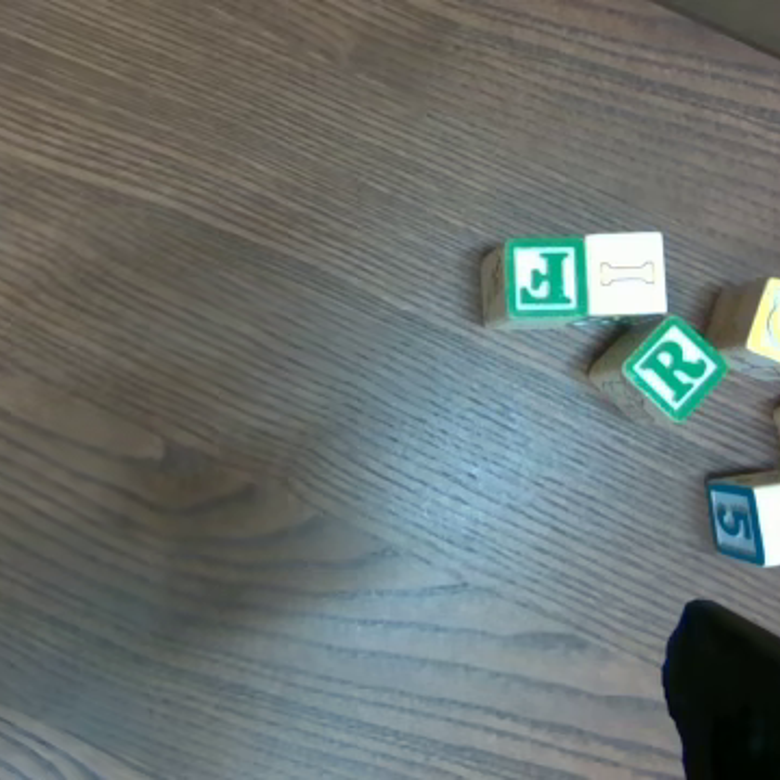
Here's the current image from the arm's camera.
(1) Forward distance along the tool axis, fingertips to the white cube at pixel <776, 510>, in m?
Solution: The white cube at pixel <776, 510> is 0.138 meters ahead.
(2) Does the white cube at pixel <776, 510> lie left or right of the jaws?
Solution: The answer is right.
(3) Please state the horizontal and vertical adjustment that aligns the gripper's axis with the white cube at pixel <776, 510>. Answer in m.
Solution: To center the white cube at pixel <776, 510> on the tool axis, the gripper moves 0.177 meters right and 0.078 meters down.
